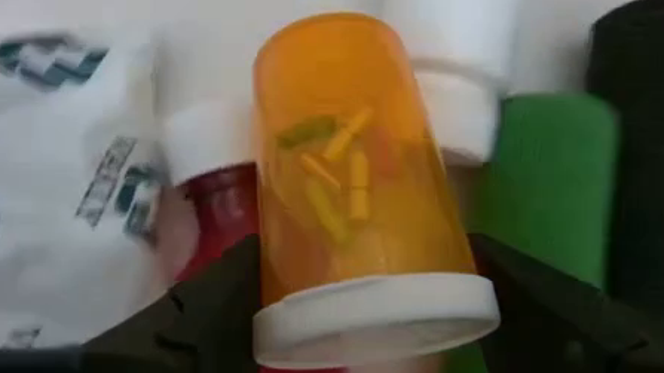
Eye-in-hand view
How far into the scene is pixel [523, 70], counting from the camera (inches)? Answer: Approximately 6.8 in.
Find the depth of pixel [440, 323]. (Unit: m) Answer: Looks like 0.077 m.
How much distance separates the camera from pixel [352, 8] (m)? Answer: The camera is 0.164 m from pixel [352, 8].
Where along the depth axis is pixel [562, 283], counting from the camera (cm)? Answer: I'd estimate 7.8 cm.
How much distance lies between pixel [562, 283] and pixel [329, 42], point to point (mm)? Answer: Around 63 mm.
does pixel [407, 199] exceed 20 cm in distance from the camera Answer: nope
